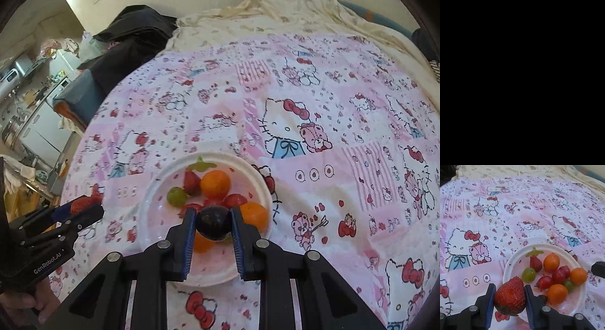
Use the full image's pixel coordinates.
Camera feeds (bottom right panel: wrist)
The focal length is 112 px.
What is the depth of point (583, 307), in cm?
20.6
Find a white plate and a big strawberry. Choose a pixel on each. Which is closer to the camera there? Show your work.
White plate: at (577, 304), depth: about 20.0 cm
Big strawberry: at (509, 298), depth: about 9.4 cm
Depths: 9.4 < 20.0
Closer to the camera: big strawberry
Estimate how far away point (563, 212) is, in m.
0.370
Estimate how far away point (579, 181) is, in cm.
66.5
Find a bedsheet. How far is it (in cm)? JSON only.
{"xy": [472, 219], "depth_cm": 31.3}
